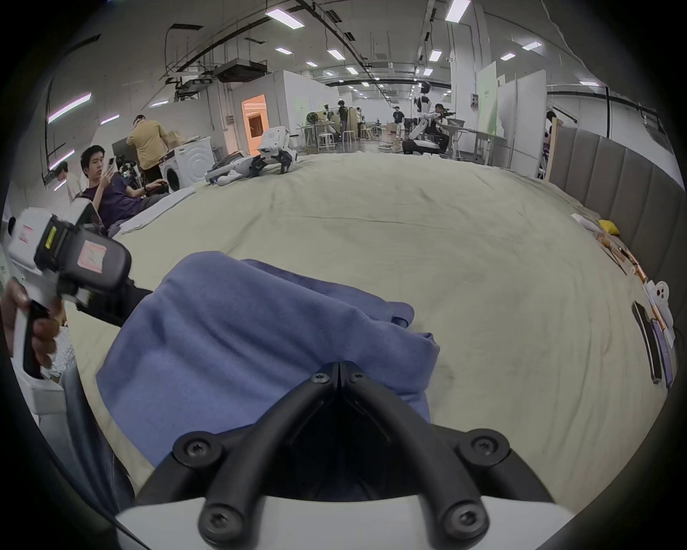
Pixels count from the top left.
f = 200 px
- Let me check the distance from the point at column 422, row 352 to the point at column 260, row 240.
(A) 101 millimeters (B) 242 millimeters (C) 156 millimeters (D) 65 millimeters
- (B) 242 millimeters
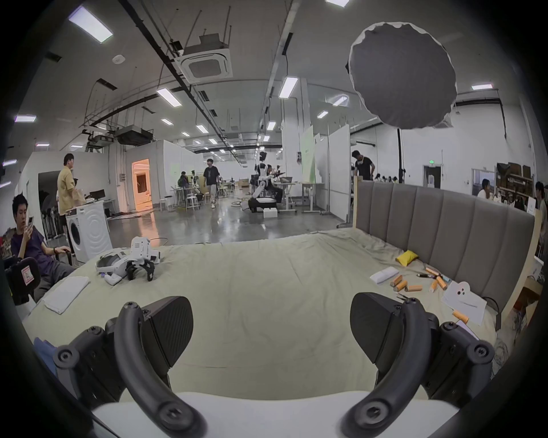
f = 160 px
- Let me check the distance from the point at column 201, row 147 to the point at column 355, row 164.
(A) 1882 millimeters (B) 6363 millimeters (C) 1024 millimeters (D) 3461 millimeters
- (B) 6363 millimeters
